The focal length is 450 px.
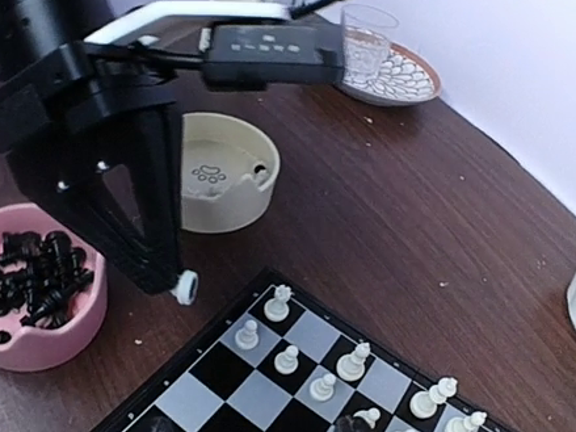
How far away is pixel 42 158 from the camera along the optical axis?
156 millimetres

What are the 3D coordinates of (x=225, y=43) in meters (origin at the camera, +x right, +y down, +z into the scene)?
(-0.021, -0.060, 0.147)

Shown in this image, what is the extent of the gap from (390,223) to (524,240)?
17.5 centimetres

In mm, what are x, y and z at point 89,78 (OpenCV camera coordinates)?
(-64, -45, 129)

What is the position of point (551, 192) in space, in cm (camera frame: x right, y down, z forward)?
(38.8, -3.1, 57.6)

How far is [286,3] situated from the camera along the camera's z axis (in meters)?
0.873

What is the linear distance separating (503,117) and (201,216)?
19.26 inches

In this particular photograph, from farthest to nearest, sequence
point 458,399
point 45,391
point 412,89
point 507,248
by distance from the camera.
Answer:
point 412,89
point 507,248
point 458,399
point 45,391

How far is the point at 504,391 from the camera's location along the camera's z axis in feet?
1.066

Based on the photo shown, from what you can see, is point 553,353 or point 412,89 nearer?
point 553,353

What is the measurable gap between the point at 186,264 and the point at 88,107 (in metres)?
0.230

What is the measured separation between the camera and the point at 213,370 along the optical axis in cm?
27.6

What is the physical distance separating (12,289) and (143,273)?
0.522ft

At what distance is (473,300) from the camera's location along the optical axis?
38.8cm

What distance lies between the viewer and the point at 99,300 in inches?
10.70

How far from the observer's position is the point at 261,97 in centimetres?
54.6

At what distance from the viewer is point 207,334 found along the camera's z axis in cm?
29.4

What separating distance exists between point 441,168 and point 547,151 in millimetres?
193

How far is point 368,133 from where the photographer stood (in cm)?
53.9

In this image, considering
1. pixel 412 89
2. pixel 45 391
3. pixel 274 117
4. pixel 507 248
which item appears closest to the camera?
pixel 45 391

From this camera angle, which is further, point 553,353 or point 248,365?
point 553,353

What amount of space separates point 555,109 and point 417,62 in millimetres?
230
